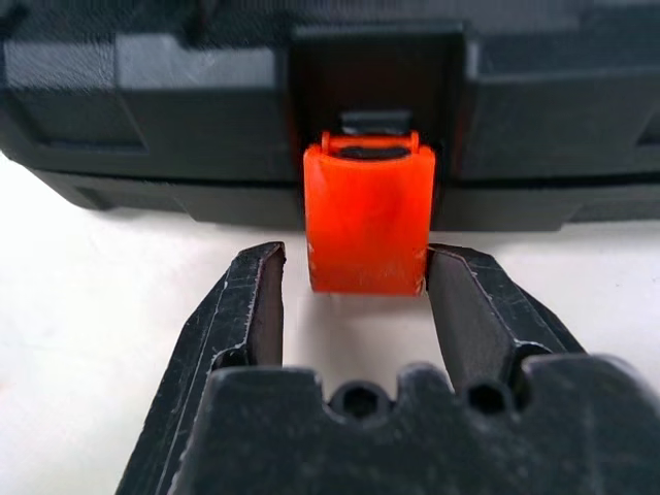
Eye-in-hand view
Edge to edge, how wide is the latch? Use a full sentence. The breadth of the latch is about 28 millimetres.
Along the viewing direction, how far away is the latch? Use a full sentence. The camera is separated from the latch by 92 millimetres.
